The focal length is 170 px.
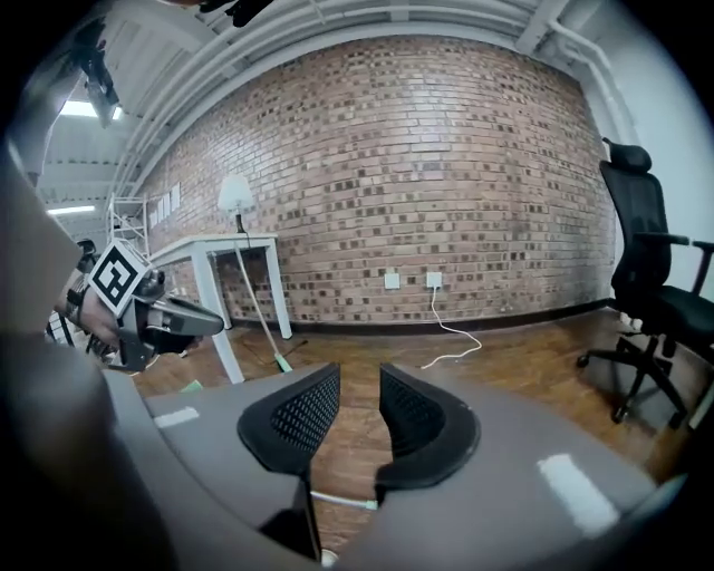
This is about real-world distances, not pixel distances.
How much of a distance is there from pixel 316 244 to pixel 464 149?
1098 millimetres

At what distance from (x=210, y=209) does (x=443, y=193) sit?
1847 millimetres

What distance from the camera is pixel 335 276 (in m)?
1.073

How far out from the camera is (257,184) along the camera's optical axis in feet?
3.347

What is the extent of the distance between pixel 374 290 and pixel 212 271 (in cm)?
140.7

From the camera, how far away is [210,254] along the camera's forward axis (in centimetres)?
116.7

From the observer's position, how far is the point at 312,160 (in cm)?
92.2

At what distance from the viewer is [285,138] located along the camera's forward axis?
0.908 meters

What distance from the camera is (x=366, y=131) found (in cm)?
82.6

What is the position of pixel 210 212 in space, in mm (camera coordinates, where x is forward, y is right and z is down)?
(1143, -1342, -612)

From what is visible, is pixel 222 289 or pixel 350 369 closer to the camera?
pixel 350 369

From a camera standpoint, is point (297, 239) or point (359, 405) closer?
point (359, 405)

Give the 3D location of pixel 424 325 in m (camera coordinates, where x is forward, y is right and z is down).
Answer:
(1.034, 0.415, 0.288)

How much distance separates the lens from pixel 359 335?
3.704ft

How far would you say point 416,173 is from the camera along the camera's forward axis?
84.7 cm

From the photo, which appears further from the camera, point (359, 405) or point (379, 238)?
point (379, 238)

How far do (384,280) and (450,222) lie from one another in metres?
0.522
